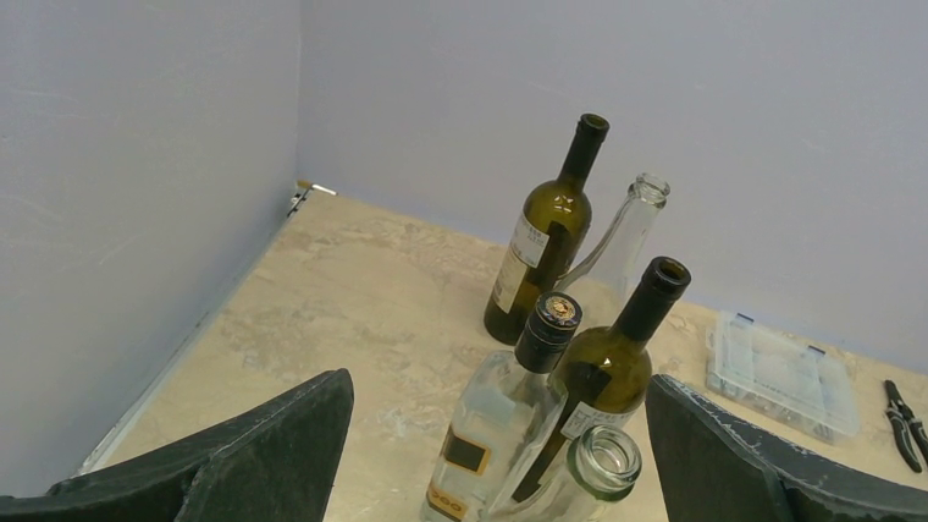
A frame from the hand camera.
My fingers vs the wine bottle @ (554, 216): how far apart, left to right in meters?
Right: 0.039 meters.
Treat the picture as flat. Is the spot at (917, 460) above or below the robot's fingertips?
Below.
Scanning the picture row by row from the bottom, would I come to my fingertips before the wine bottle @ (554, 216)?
Yes.
